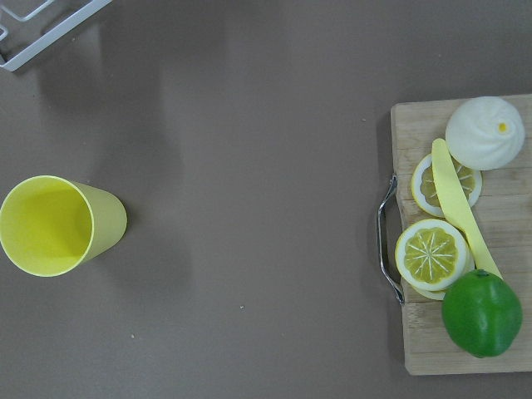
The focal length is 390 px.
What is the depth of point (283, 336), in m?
0.358
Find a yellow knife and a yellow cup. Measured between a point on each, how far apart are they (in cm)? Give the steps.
Yellow knife: pixel (453, 201), depth ≈ 32.5 cm
Yellow cup: pixel (60, 222), depth ≈ 35.1 cm
Offset across the image ≈ 34.5 cm
Depth offset = 35.1 - 32.5 = 2.6 cm
Distance = sqrt(offset across the image^2 + depth offset^2) = sqrt(34.5^2 + 2.6^2) = 34.6 cm
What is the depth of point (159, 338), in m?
0.365
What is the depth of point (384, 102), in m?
0.354
